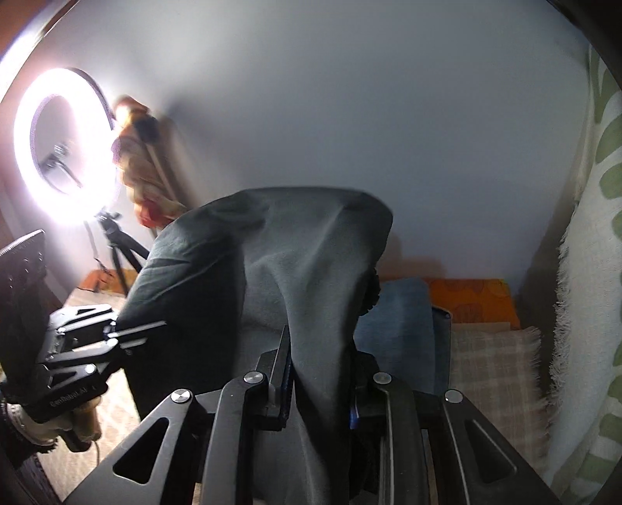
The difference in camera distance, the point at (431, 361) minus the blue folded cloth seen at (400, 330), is -0.028 m.
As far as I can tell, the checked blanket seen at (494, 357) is 0.211 m from the camera.
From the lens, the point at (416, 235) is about 0.267 m away.
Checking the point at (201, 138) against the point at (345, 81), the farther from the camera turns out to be the point at (201, 138).
